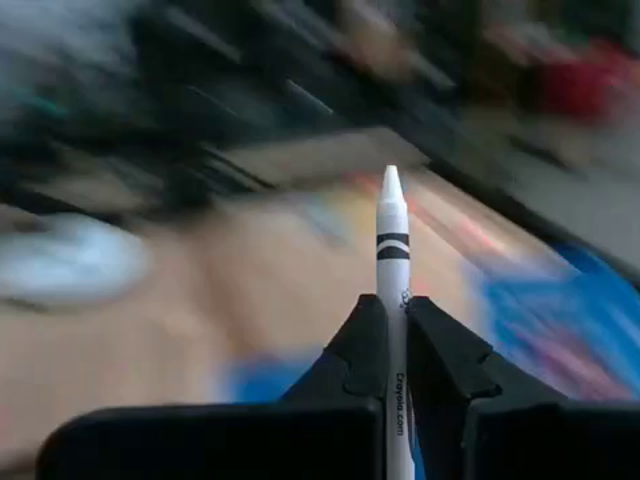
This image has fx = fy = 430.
Depth estimate for the spot at 630,166, please. Give it in millimetres. No need to be exact. Leave out the unit.
2762
Can you tell how far the white crayon at 392,234 is from the camera? Give it in millimetres. No need to be exact. Leave out the unit.
106
How much distance separates the camera from the spot at 591,160? Give it in millimetres. No need to be exact. Leave out the unit.
2918
How far does the spot at 323,246 lie from the point of view of this shot? Give it in millimetres. No need to be exact. Leave out the unit.
527
what is distance of the spot at 8,62 to the camera
Give it in millimetres. No need to be exact. Leave out the unit.
372
How far does the camera sit from the spot at 127,335? Give it in millimetres. No need to be exact. Leave out the unit.
407
What's the distance between the white crayon at 392,234 and the spot at 630,166? Give it in millimetres. No need to be exact. Leave out the unit.
3439
depth from camera for the spot at 142,228
Give it in millimetres. No need to be exact. Leave out the unit.
588
